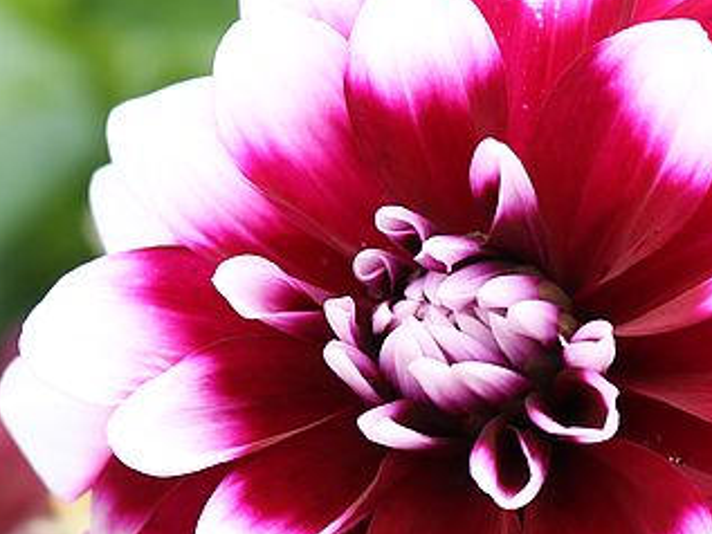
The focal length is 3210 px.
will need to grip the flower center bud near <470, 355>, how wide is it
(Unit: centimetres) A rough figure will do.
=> 3
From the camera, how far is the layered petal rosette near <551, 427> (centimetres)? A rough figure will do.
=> 30
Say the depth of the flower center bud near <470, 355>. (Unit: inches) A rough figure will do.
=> 12
